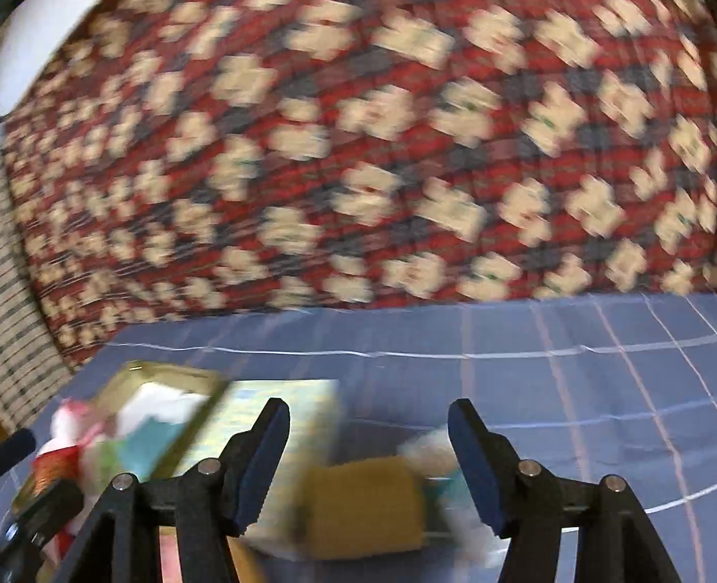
The distance between the lens and the point at [270, 237] is 15.6 inches.
Measured in 3D, the distance from the point at [270, 237] to the point at [433, 137] is 9.2 inches.
Relative to the camera, the point at [433, 137] sits at a depth of 11.9 inches.
